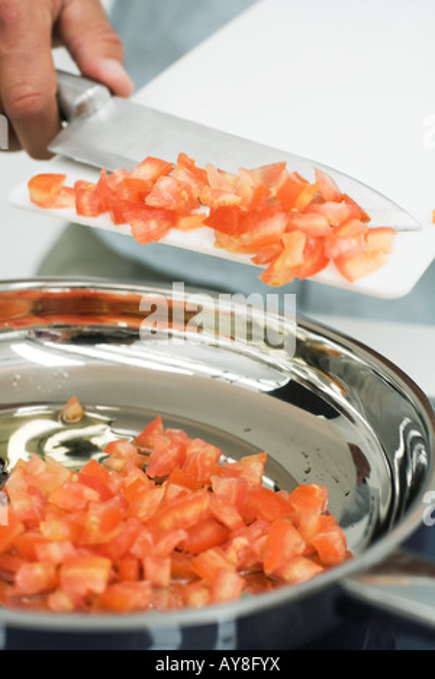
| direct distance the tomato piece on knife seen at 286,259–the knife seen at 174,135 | 0.12 m |
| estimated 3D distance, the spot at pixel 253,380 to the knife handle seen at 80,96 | 0.20 m |
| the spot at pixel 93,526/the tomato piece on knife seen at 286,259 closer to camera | the spot at pixel 93,526 |
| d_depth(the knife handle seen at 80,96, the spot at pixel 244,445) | 0.12 m |
